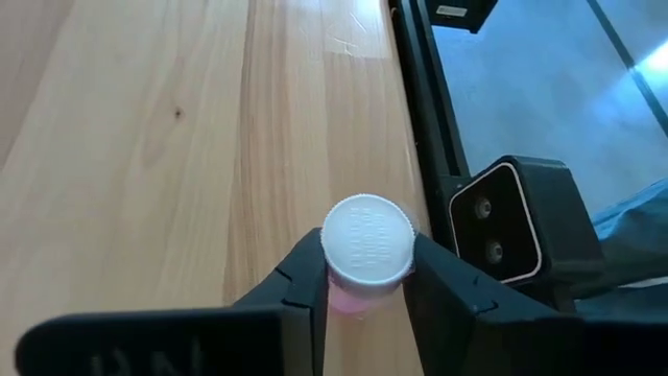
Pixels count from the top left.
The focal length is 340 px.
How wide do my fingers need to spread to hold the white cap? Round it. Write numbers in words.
One inch
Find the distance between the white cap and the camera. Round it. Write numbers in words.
Four inches
